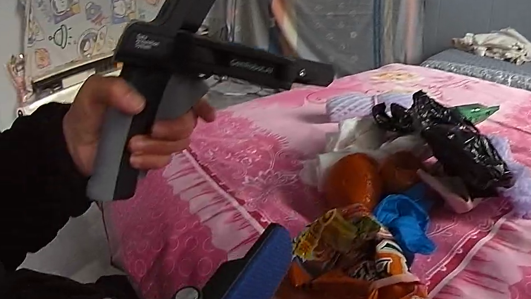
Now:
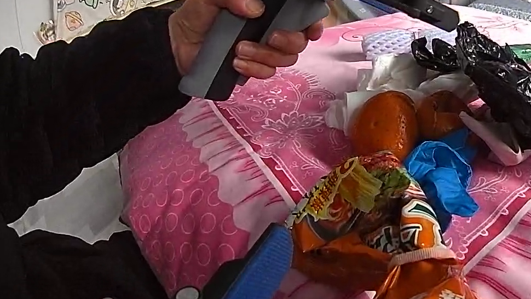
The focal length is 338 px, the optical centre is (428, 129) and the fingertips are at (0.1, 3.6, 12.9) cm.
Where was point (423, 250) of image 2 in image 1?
[395, 276]
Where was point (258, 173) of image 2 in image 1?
[246, 224]
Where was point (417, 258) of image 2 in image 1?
[391, 282]
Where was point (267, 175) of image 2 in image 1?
[255, 226]
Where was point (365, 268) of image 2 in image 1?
[349, 295]
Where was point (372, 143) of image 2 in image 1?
[345, 197]
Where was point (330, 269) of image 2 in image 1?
out of view
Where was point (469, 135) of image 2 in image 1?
[426, 188]
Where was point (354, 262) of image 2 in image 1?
[339, 290]
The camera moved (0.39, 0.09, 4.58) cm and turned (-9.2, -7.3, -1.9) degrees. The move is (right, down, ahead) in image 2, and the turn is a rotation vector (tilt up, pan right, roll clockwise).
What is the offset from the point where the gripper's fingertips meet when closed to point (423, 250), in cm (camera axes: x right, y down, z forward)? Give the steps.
In image 1: (395, 276)
Lens distortion: too large to triangulate
Depth ≈ 12.3 cm
Right of the camera ≈ -0.2 cm
Down from the camera ≈ 4.6 cm
Offset = (right, down, depth) - fingertips = (-0.2, 4.6, 12.3) - (0.1, 3.6, 12.9) = (-0.3, 1.0, -0.6) cm
Is that point where the fingertips would close? yes
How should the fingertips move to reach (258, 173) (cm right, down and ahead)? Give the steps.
In image 1: (246, 224)
Lens distortion: too large to triangulate
Depth ≈ 22.1 cm
Right of the camera ≈ -12.3 cm
Down from the camera ≈ 3.2 cm
Offset = (right, down, depth) - fingertips = (-12.3, 3.2, 22.1) - (0.1, 3.6, 12.9) = (-12.4, -0.4, 9.2) cm
Is that point where the fingertips would close? no
